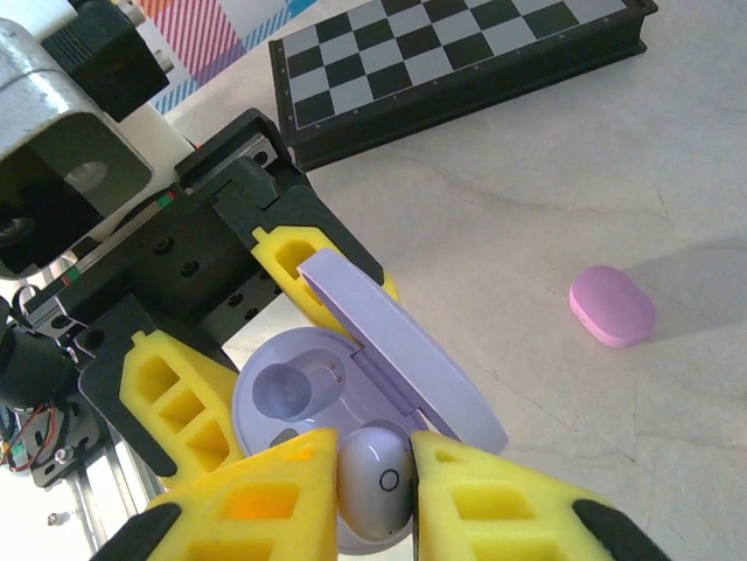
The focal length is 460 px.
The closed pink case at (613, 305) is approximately sixty millimetres in width.
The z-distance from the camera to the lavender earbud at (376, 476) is eighty-four millimetres.
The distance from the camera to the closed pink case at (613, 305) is three hundred seven millimetres.
